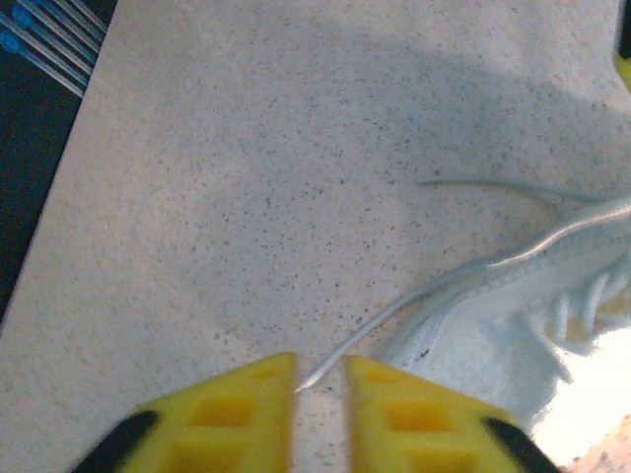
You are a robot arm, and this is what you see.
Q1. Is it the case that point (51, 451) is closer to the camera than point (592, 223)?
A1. no

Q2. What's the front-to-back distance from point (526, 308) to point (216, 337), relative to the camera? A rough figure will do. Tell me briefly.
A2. Relative to the camera, point (216, 337) is deeper than point (526, 308) by 10 centimeters.

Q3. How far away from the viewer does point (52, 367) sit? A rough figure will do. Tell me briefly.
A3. In camera coordinates, point (52, 367) has a depth of 33 centimeters.

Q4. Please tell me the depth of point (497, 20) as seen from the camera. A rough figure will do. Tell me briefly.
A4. Along the camera's viewing axis, point (497, 20) is 29 centimeters out.

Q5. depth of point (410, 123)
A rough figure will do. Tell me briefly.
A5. From the viewpoint of this photo, point (410, 123) is 28 centimeters away.

